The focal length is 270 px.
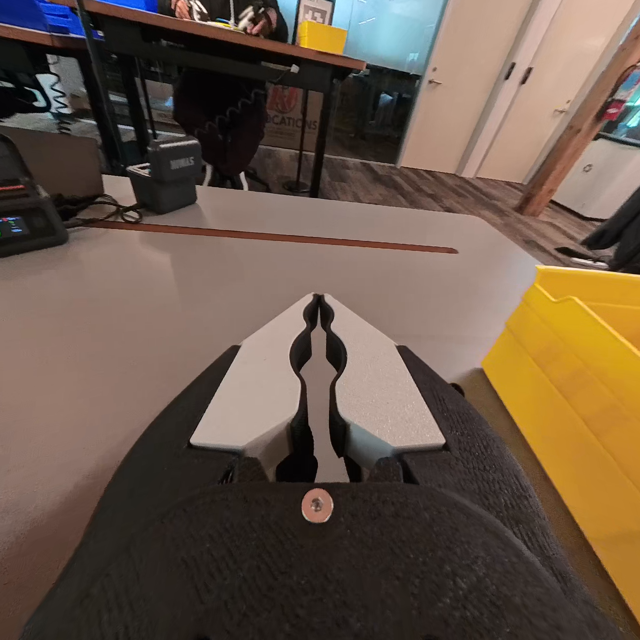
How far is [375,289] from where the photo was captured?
1.062 ft

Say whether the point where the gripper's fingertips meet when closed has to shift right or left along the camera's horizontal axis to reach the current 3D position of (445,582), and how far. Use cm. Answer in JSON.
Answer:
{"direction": "right", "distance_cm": 2.0}

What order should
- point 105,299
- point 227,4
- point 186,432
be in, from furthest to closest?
point 227,4
point 105,299
point 186,432

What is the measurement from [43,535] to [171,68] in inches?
154.75

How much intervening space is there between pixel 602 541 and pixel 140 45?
5.854 ft

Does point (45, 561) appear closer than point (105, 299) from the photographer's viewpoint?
Yes

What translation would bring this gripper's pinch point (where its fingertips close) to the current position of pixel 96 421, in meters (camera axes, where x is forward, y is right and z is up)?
(0.017, -0.141, -0.078)

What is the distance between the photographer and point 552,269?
19.2cm

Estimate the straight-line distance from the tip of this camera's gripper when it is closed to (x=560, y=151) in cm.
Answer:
368.6

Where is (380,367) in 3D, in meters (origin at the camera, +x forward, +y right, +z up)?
(0.087, 0.020, -0.015)

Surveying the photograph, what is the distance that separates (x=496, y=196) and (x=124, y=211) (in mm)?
4141

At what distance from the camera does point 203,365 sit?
211 mm

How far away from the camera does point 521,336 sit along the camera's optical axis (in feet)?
0.68

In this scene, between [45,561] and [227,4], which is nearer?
[45,561]

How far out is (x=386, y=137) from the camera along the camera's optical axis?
346.9 cm

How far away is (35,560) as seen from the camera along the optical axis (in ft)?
0.40

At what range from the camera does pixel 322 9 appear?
1.70m

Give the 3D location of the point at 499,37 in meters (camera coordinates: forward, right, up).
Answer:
(2.918, 1.951, 3.070)

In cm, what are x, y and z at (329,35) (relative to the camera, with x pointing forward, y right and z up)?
(133.0, 4.7, 141.0)

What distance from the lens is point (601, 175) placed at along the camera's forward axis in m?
3.04

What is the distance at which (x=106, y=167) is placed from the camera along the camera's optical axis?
1.73m

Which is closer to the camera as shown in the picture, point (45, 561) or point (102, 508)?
point (102, 508)

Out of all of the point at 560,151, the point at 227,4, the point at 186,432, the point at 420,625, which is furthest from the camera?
the point at 560,151

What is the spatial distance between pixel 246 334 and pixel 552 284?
24.5cm

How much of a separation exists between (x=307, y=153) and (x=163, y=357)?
3847mm

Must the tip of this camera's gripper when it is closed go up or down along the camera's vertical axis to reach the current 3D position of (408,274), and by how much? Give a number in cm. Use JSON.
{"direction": "up", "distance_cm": 4.8}

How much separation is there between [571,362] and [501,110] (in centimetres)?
462.9
